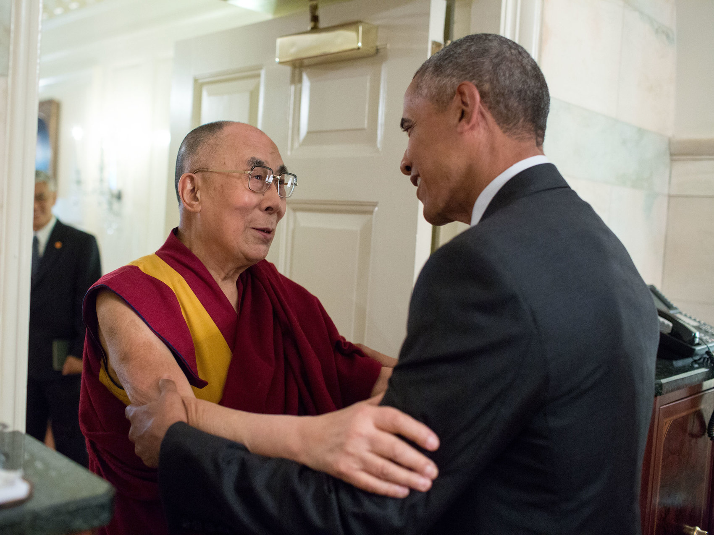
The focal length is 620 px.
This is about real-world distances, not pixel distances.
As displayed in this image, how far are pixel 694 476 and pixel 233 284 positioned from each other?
161 cm

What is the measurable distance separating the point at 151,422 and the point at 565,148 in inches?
65.5

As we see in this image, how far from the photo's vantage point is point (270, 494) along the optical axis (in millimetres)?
920

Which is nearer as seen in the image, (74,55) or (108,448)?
(108,448)

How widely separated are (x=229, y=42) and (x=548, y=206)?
196 cm

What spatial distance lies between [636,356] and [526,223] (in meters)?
0.26

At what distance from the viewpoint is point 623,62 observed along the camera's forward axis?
8.01ft

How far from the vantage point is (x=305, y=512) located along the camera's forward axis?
2.95ft

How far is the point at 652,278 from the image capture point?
8.86 ft

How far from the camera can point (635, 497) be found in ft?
3.16

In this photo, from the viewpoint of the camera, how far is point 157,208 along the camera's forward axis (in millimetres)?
4117

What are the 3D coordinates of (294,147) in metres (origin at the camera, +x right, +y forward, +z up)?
(-0.24, 2.42, 0.47)

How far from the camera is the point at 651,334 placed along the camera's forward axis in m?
1.01

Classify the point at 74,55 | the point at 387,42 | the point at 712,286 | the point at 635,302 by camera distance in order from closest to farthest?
the point at 635,302 < the point at 387,42 < the point at 712,286 < the point at 74,55

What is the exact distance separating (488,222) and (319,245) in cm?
144

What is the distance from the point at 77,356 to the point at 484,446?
8.53 ft

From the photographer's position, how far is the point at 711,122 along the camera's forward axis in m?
2.68

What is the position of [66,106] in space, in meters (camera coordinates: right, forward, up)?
(-2.26, 4.82, 1.26)

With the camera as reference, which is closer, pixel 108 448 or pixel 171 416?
pixel 171 416

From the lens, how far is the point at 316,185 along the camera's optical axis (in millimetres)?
2340

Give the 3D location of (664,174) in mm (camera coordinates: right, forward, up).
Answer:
(1356, 2734, 410)

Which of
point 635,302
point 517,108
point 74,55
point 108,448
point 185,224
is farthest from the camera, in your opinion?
point 74,55

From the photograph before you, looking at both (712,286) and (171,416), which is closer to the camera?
(171,416)
